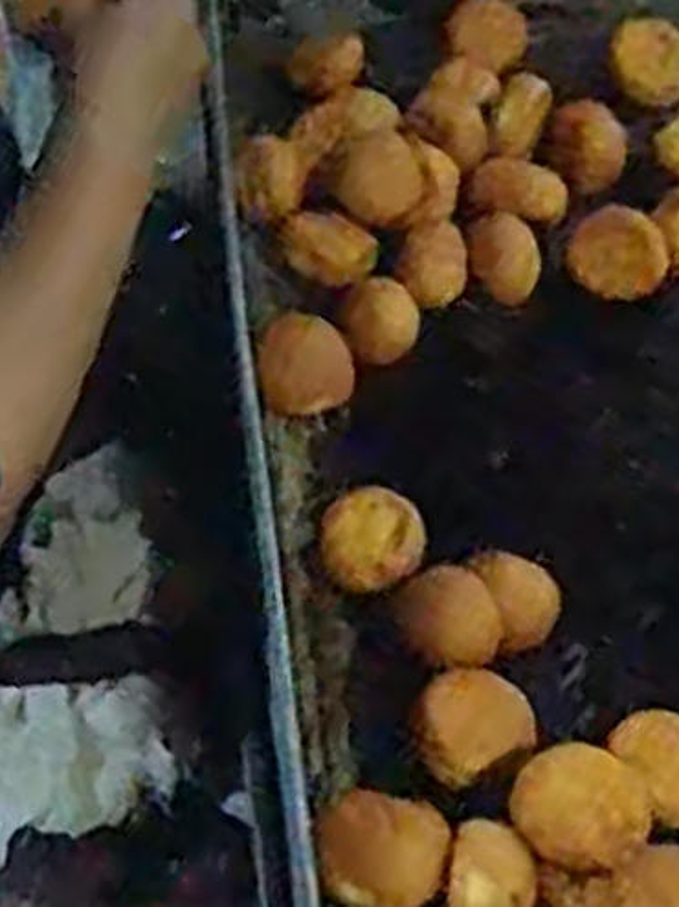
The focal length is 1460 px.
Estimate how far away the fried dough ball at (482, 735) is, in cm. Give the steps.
Edge pixels: (421, 759), (527, 696)
True size ≈ 5.4 cm
Apparent size = √((527 - 421)² + (759 - 696)²) = 123 px
Distance = focal length × true size / apparent size = 1460 × 5.4 / 123 = 64.1 cm
